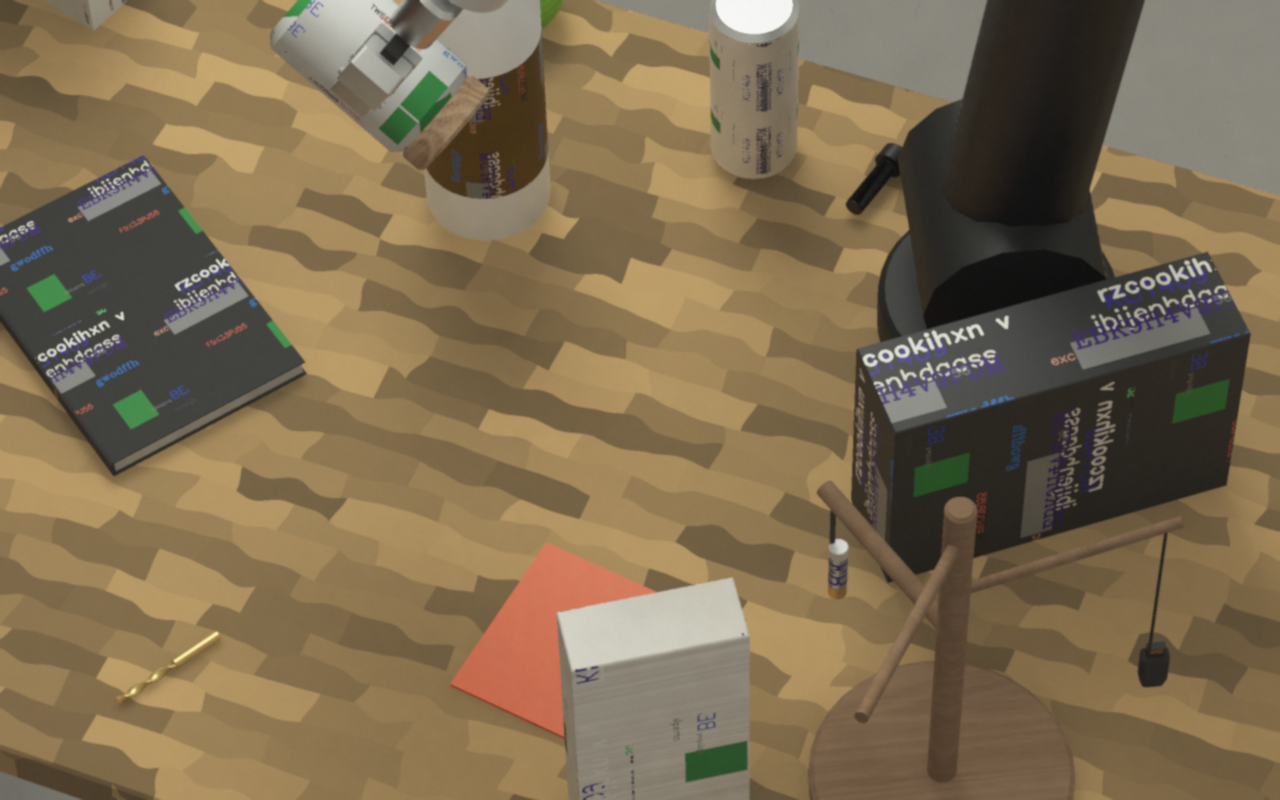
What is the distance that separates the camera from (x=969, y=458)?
2.349 meters

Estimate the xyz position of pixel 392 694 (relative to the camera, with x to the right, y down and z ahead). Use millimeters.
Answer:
(-139, 165, 2387)

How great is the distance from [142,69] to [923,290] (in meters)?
0.551

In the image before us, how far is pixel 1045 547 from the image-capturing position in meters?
2.437

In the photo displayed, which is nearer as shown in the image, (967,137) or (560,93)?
(967,137)

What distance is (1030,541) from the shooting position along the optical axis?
243.8 centimetres

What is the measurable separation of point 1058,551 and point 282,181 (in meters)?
0.538

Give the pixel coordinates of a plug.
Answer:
(1153,665)

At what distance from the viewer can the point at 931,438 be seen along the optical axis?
7.617 feet

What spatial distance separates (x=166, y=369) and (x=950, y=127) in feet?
1.583

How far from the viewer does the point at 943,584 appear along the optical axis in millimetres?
2178

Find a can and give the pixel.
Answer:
(754, 85)

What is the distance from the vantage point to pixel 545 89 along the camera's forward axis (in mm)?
2648

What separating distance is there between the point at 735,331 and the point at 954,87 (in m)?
1.261

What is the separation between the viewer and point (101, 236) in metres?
2.570

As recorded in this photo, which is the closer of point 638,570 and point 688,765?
point 688,765

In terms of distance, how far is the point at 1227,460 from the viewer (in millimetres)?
2438

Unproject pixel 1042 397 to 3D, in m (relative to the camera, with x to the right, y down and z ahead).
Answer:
(0.220, -0.001, 2.325)

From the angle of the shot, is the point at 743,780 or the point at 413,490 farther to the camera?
the point at 413,490
